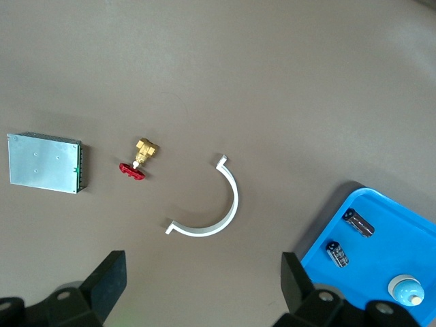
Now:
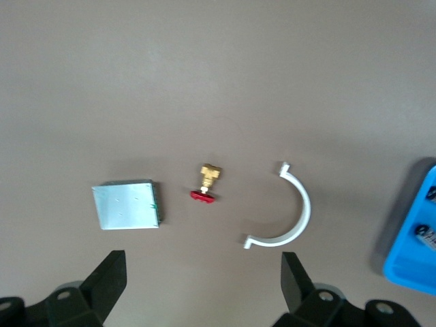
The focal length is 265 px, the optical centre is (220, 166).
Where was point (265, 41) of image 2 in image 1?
[231, 28]
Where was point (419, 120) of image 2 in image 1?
[353, 145]
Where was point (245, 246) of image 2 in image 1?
[166, 231]
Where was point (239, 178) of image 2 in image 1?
[175, 160]
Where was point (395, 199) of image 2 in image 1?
[317, 214]
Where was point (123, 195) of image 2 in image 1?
[43, 151]
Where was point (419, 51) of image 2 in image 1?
[367, 81]
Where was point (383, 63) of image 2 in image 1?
[336, 83]
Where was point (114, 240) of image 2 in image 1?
[22, 197]
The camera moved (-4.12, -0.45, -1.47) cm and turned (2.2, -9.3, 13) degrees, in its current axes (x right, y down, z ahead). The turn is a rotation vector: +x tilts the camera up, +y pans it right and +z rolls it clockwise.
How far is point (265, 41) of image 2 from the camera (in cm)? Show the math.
Same point in image 1: (231, 28)
Lens distortion: small
With the camera's turn undone = (231, 28) rotated by (-2.2, 9.3, -13) degrees = (243, 35)
Parallax in x = 243 - 265 = -22 px
Pixels from centre = 243 - 220 = 23 px
Depth = (focal length · move right - pixels from centre · move ahead) / parallax = (265 · (-4.12) - 23 · (-1.47)) / (-22) = (-1091.8 - (-33.81)) / (-22) = -1057.99 / (-22) = 48.1 cm
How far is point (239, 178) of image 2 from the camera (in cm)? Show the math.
Same point in image 1: (175, 160)
Lens distortion: small
With the camera's turn undone = (175, 160) rotated by (-2.2, 9.3, -13) degrees = (219, 175)
Parallax in x = 219 - 239 = -20 px
Pixels from centre = 219 - 220 = -1 px
Depth = (focal length · move right - pixels from centre · move ahead) / parallax = (265 · (-4.12) - (-1) · (-1.47)) / (-20) = (-1091.8 - 1.47) / (-20) = -1093.27 / (-20) = 54.7 cm
